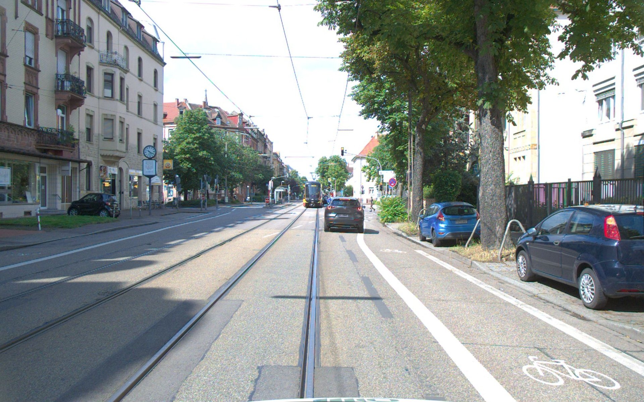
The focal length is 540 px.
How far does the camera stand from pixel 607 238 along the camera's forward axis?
314 inches

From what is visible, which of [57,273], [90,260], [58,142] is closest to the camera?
[57,273]

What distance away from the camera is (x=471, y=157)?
45.5 meters

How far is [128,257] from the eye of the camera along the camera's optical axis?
13692 mm

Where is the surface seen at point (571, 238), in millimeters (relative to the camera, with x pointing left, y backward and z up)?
(-3938, -8754, -630)

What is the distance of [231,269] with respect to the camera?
11388mm

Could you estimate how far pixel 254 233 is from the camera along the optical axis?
22.8 meters

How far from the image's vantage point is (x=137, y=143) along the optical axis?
51270mm

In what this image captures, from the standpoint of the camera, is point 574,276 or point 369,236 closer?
point 574,276

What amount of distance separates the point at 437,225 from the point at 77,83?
28433mm

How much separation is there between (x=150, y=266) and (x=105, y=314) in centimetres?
496

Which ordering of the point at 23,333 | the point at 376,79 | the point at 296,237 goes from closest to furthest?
the point at 23,333 < the point at 296,237 < the point at 376,79

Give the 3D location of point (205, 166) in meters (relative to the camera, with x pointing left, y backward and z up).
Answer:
(17.46, -77.61, 4.20)

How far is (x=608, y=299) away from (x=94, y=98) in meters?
40.6

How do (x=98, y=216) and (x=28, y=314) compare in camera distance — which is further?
(x=98, y=216)

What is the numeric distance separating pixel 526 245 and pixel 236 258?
22.3 feet

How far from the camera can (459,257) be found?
1484 centimetres

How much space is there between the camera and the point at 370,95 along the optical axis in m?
33.6

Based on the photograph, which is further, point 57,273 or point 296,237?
point 296,237

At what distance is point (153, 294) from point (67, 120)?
3314 centimetres

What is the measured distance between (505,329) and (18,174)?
36.9 m

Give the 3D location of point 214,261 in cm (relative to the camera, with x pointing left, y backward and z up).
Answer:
(267, -1277, -143)

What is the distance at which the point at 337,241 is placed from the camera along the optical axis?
61.8 ft
